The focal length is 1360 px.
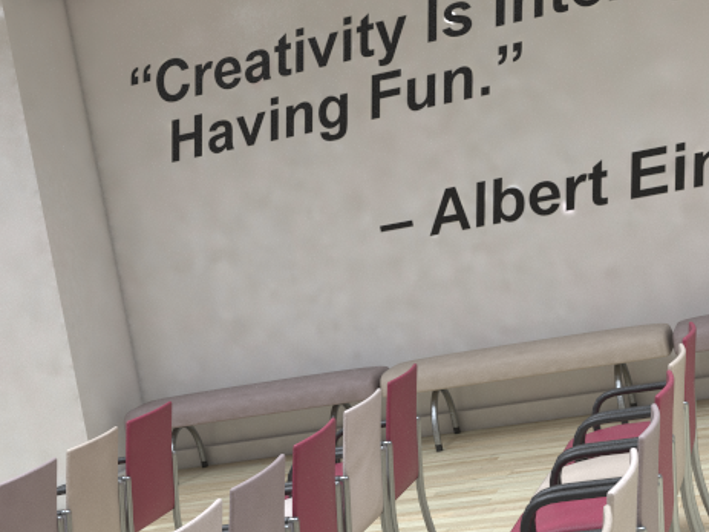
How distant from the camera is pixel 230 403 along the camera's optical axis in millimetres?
9027

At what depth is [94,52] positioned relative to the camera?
31.8ft

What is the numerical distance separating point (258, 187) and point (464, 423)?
7.02 feet

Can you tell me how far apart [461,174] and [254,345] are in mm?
1917

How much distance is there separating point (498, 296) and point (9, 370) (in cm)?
332

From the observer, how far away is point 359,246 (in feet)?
30.3

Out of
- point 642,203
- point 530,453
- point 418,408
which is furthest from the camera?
point 418,408

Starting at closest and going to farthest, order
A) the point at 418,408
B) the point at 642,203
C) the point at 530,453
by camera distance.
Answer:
the point at 530,453 → the point at 642,203 → the point at 418,408

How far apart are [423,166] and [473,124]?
439 mm

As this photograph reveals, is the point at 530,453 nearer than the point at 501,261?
Yes

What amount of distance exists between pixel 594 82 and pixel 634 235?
3.31 ft

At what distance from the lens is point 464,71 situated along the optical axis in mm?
8879

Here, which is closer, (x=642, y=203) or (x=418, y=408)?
(x=642, y=203)

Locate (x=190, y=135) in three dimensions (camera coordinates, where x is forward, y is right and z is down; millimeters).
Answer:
(9519, -1155, -918)

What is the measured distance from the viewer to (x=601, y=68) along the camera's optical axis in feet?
28.3

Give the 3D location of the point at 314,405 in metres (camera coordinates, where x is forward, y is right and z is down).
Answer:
(8.84, -0.26, 0.90)

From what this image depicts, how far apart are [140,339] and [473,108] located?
296 centimetres

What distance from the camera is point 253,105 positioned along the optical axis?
9.35m

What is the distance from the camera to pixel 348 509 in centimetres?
523

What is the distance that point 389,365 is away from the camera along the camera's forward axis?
927 cm

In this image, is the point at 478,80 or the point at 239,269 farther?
the point at 239,269

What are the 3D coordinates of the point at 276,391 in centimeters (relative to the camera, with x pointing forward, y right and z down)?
(895, -51, 82)

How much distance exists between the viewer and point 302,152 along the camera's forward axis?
9.28 meters
